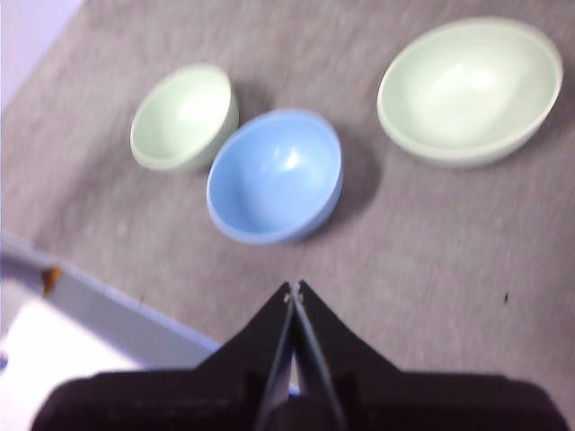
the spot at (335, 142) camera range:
355 mm.
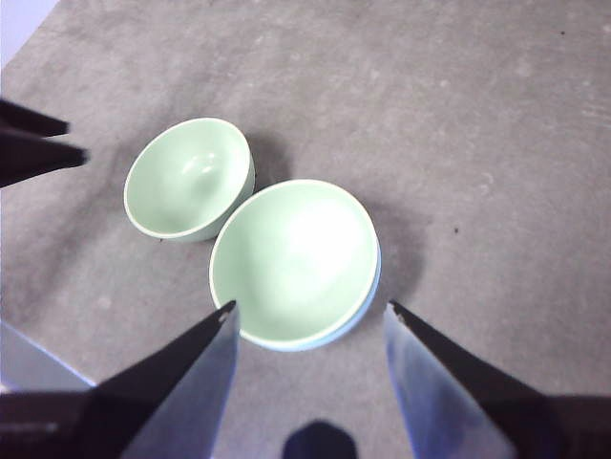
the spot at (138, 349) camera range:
412 mm.
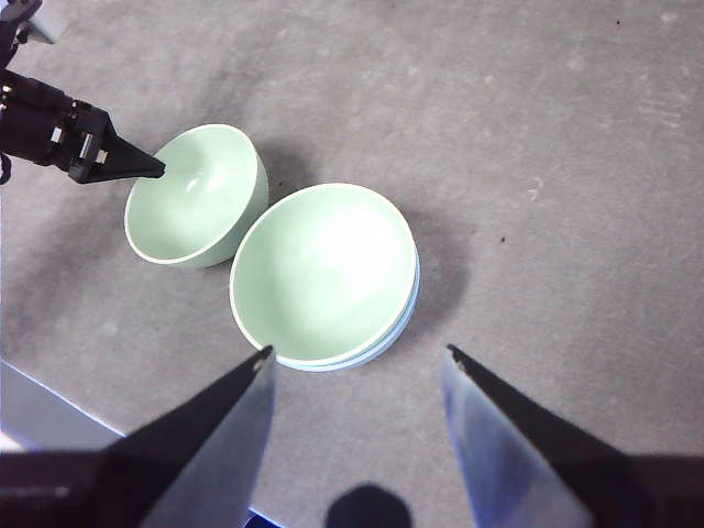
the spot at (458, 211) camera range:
409 mm.
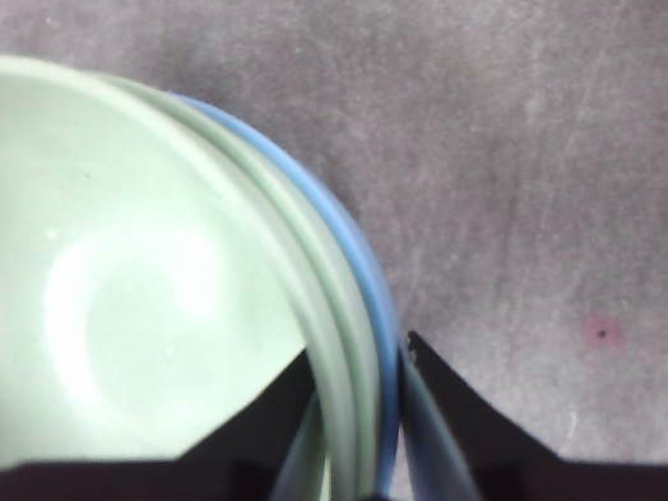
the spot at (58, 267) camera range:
165 mm.
